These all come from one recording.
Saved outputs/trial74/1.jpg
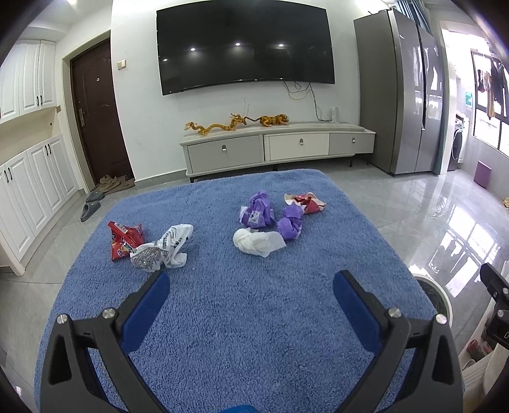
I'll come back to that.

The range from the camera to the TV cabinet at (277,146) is 1489 mm.
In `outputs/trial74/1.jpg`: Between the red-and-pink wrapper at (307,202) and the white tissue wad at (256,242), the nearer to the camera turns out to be the white tissue wad.
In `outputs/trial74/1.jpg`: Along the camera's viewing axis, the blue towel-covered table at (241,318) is 194 mm out.
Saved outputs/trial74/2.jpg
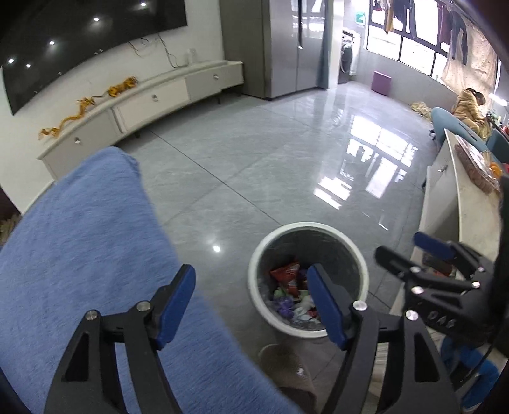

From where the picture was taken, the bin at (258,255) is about 380 mm away.
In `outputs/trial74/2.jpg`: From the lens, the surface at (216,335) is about 127 mm away.
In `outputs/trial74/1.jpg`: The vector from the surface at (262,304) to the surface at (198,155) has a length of 1370 mm.
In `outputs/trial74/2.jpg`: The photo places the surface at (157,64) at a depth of 1119 mm.
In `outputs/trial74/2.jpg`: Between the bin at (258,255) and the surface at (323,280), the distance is 293 mm.
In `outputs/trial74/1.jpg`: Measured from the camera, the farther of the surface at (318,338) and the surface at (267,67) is the surface at (267,67).
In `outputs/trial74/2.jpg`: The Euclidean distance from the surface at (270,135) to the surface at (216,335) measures 1199 mm.
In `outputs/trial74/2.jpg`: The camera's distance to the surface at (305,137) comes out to 1148 mm.
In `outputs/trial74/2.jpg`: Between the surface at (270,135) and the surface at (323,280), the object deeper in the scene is the surface at (270,135).
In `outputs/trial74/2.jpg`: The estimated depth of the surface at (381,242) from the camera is 678 mm.
